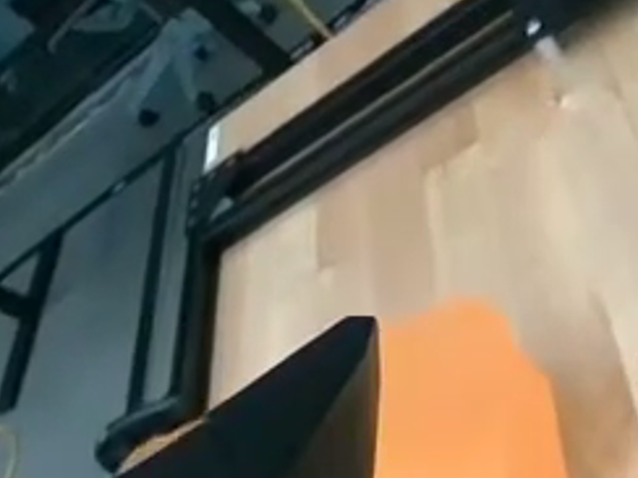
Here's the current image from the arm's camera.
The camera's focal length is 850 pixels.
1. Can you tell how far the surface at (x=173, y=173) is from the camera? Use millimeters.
2987 mm
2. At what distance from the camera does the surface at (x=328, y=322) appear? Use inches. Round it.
22 in
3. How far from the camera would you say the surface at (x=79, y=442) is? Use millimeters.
2453 mm
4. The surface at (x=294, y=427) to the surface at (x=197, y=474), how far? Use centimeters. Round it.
1 cm
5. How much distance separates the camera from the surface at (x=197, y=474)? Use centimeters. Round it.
7 cm
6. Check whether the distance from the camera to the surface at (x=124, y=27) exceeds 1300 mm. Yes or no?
yes
